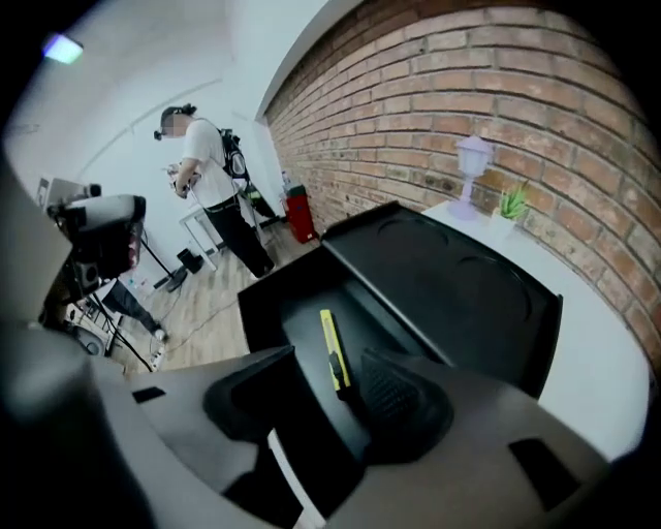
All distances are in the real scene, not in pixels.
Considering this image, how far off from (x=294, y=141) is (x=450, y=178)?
121.8 cm

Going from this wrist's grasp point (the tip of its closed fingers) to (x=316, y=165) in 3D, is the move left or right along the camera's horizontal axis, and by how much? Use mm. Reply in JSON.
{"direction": "left", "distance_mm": 88}

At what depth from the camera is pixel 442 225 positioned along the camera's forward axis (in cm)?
16.7

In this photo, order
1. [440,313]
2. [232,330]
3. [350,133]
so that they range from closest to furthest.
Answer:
[440,313] < [350,133] < [232,330]

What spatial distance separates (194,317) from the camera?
1160 mm

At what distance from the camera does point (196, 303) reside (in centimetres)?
130.5

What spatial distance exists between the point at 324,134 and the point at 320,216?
69.4 centimetres

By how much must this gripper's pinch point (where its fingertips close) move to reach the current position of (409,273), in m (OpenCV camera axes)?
(0.077, -0.048, 0.022)

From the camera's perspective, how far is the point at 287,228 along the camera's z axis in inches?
79.81

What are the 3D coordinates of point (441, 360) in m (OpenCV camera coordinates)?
(0.070, 0.058, 0.077)

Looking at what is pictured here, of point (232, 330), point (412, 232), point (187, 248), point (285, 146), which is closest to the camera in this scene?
point (412, 232)

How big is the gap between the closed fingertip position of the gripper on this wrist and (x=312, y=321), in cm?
8.2

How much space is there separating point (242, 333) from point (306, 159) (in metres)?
1.38

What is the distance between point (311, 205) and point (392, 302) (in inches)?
57.23

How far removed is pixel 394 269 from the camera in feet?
0.45

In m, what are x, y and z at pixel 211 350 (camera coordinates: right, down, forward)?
(-0.879, 0.616, 0.903)

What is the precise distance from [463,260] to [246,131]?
7.395 feet

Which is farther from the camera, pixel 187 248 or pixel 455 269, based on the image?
pixel 187 248

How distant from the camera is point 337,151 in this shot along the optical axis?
710 millimetres

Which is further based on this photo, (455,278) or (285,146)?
(285,146)

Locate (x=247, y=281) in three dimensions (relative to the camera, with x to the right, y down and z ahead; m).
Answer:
(-0.800, 0.136, 1.397)

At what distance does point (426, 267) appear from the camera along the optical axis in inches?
5.08

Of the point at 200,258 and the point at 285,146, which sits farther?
the point at 200,258

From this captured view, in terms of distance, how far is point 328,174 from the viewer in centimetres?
89.6

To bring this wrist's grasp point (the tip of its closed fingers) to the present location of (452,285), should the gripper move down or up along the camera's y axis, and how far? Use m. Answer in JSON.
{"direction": "up", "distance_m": 0.038}

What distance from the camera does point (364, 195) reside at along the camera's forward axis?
0.72 metres

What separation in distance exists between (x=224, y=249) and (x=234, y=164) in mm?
1498
